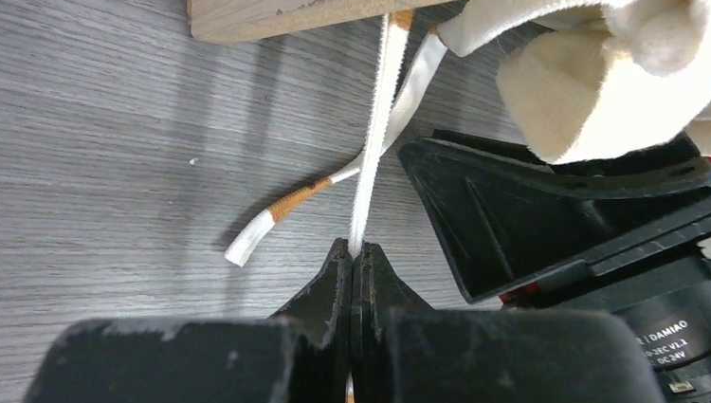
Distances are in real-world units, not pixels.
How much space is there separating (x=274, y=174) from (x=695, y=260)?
164 mm

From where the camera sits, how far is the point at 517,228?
0.169 metres

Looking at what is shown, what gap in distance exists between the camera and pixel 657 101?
0.301 feet

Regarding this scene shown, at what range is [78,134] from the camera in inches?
5.59

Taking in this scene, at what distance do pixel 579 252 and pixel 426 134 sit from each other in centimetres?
11.0

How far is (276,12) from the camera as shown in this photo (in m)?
0.095

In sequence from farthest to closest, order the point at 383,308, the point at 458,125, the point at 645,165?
the point at 458,125
the point at 645,165
the point at 383,308

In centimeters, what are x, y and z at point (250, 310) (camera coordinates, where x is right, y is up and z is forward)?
(-5.0, -5.2, 19.6)

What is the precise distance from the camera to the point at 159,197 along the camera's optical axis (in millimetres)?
162

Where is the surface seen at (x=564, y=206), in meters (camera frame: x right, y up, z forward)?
(0.080, -0.002, 0.155)

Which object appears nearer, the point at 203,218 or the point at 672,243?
the point at 672,243

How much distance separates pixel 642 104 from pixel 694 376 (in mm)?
124

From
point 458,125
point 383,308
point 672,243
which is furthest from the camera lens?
point 458,125

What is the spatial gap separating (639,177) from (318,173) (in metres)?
0.132

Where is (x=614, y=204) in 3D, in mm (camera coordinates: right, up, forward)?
(94, -1, 144)

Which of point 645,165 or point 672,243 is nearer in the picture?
point 672,243

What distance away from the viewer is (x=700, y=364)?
5.92 inches

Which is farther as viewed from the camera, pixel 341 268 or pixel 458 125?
pixel 458 125

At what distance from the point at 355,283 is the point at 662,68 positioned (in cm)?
8.0

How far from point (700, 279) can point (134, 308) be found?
0.688ft

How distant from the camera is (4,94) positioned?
12.9cm

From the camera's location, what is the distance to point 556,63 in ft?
0.340

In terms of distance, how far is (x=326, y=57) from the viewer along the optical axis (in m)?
0.188
